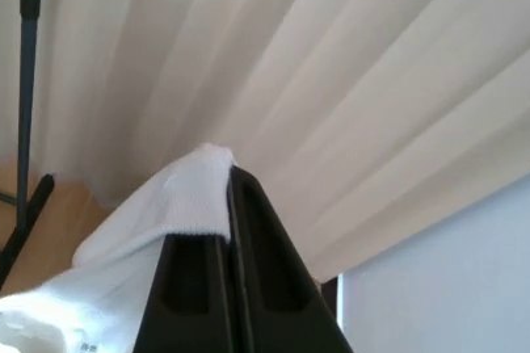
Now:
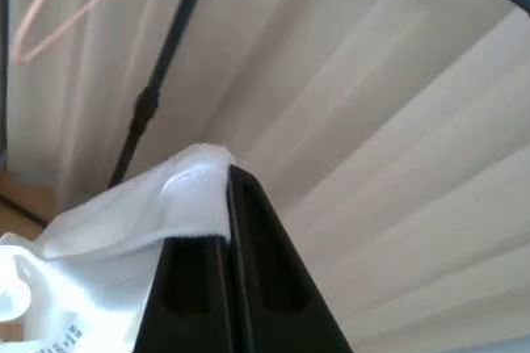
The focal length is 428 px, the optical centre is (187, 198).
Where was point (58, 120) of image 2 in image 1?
out of view
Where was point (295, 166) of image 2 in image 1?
[229, 51]
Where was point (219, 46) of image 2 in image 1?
out of view
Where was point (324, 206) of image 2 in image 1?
[268, 93]
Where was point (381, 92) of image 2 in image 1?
out of view
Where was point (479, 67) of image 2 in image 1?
out of view
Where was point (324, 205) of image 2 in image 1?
[268, 91]
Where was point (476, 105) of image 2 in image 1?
out of view
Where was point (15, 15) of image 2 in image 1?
out of view
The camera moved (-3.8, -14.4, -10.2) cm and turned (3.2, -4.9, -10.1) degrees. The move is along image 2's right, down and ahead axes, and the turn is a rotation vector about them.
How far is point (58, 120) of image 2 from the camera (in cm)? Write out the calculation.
In image 1: out of view, so can't triangulate
Estimated depth: about 118.8 cm
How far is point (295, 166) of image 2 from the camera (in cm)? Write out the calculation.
In image 1: (229, 51)
Lens distortion: small
With the camera's turn undone = (229, 51) rotated by (-3.2, 4.9, 10.1) degrees = (288, 88)
Shift in y = 88 - 166 = -78 px
Pixels from centre = 88 - 198 = -110 px
Depth = (focal length * move down - pixels from centre * move ahead) / shift = (428 * (-14.4) - (-110) * (-10.2)) / (-78) = (-6163.2 - 1122) / (-78) = -7285.2 / (-78) = 93.4 cm
